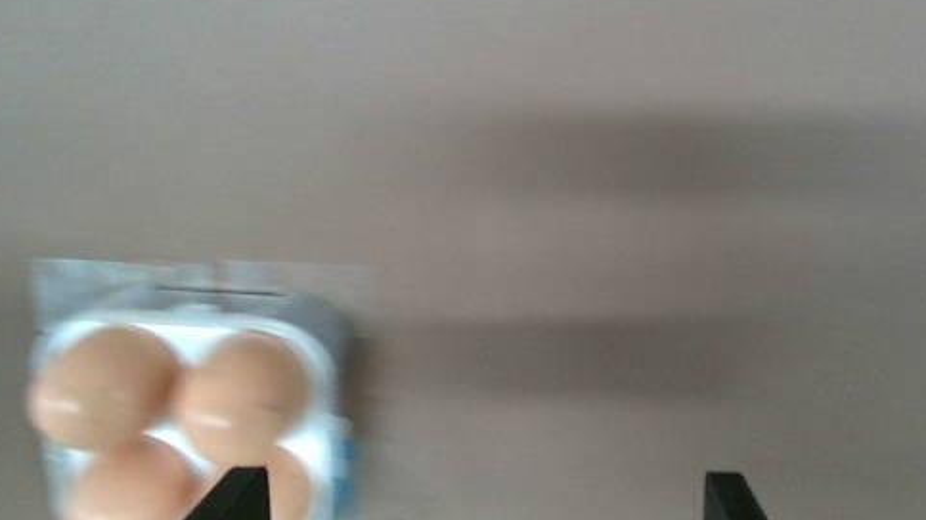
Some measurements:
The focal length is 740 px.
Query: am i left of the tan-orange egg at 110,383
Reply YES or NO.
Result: NO
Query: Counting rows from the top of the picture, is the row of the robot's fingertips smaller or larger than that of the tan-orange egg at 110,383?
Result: larger
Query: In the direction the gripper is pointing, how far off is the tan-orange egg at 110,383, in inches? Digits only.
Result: 3.3
